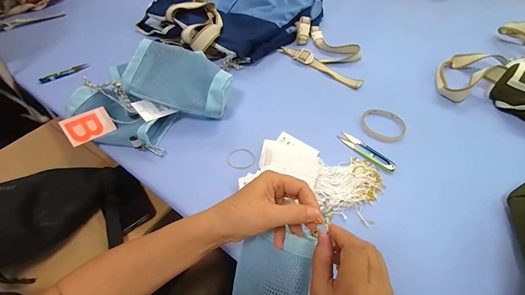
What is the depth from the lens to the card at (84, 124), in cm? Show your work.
Edges: (65, 135), (109, 116)
Physical size across the view ≈ 9.4 cm
Size in the image = sqrt((109 - 65)^2 + (135 - 116)^2) = 48 px
Focal length ≈ 260 px
Depth = focal length * physical size / size in the image = 260 * 9.4 / 48 = 50.9 cm
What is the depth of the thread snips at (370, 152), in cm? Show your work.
Edges: (339, 136), (394, 171)
Physical size across the view ≈ 12.4 cm
Size in the image = sqrt((394 - 339)^2 + (171 - 136)^2) = 65 px
Depth = focal length * physical size / size in the image = 260 * 12.4 / 65 = 49.6 cm
